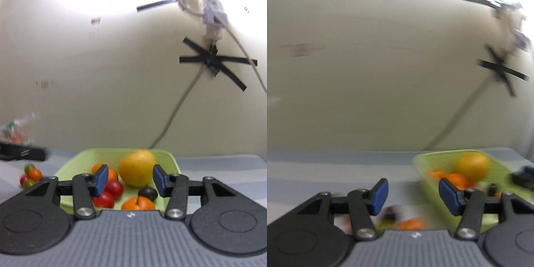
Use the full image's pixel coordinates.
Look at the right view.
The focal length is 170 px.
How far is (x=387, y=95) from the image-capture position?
35.8cm

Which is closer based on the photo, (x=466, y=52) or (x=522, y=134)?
(x=466, y=52)

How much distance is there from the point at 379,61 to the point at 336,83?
3.76 inches

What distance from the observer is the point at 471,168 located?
0.882 ft

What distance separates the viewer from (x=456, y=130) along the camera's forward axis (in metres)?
0.447

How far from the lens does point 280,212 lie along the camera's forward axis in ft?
0.577

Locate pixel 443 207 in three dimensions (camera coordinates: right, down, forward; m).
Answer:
(0.058, 0.102, 0.218)

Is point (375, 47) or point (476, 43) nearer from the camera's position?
point (375, 47)

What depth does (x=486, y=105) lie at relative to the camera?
44.0 cm

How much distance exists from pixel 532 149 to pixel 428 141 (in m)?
0.476

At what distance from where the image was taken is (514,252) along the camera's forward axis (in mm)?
36

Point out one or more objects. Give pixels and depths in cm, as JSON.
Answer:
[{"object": "basket", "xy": [431, 159], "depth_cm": 29.3}]

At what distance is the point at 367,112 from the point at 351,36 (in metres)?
0.165

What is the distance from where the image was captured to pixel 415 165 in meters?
0.360

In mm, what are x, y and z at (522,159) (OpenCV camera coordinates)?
(402, 82, 457)

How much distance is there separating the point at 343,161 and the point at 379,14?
0.307 meters

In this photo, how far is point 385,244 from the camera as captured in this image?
49mm

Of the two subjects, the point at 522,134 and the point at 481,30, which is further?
the point at 522,134
